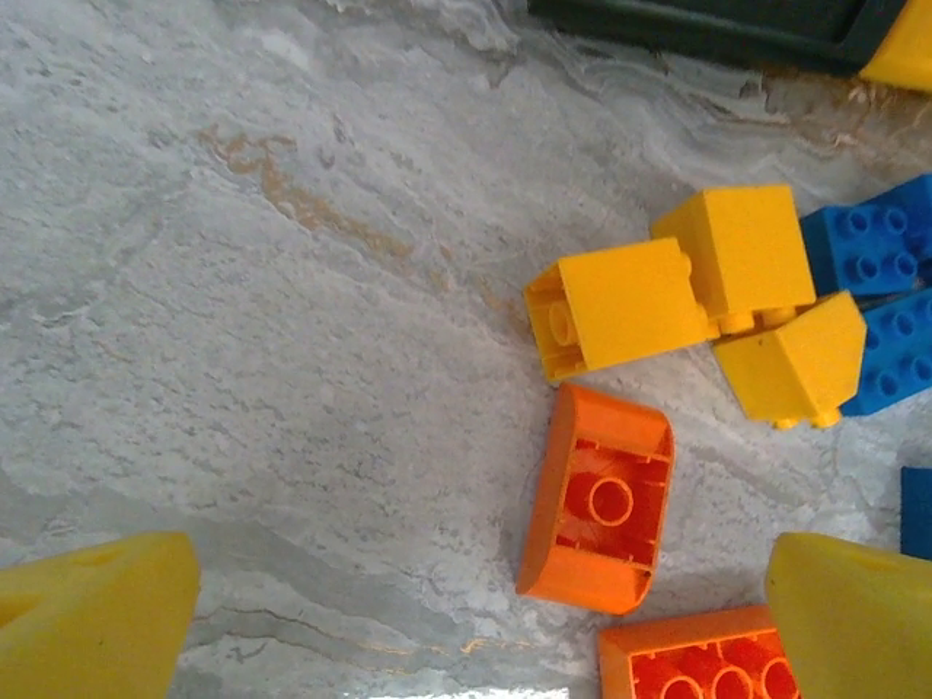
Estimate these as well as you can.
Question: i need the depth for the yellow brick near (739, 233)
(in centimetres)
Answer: 17.0 centimetres.

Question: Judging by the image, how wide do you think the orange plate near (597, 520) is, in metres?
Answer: 0.035 metres.

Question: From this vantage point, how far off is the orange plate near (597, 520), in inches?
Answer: 6.2 inches.

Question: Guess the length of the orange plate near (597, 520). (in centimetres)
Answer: 5.8 centimetres.

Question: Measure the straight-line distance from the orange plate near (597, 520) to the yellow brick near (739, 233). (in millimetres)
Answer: 94 millimetres.

